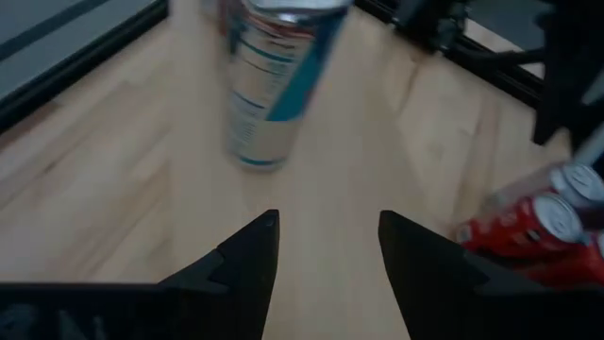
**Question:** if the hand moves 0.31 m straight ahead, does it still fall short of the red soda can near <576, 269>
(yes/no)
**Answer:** no

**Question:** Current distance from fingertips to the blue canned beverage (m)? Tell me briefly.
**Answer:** I'd put it at 0.139 m.

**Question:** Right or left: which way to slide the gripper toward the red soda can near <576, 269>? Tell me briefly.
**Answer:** That's right.

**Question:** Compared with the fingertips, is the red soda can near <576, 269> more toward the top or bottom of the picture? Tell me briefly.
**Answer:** The red soda can near <576, 269> is nearer the bottom of the picture than the fingertips.

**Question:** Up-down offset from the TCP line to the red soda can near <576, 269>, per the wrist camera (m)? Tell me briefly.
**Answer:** It's 0.154 m down.

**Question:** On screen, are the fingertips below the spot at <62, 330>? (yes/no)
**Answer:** No.

